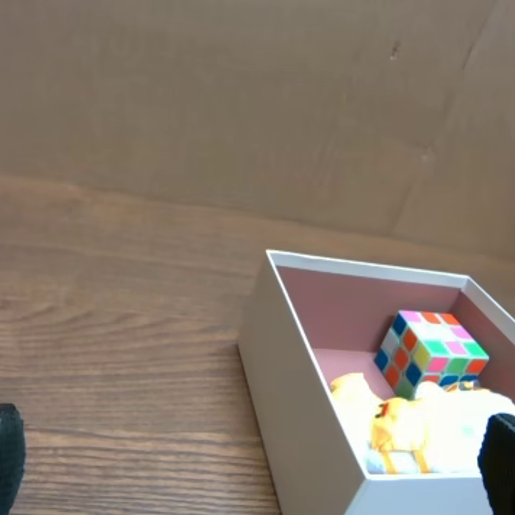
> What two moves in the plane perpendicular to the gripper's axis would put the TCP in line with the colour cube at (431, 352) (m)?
0.135 metres to the right / 0.146 metres down.
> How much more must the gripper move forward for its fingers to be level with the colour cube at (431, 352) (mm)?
219 millimetres.
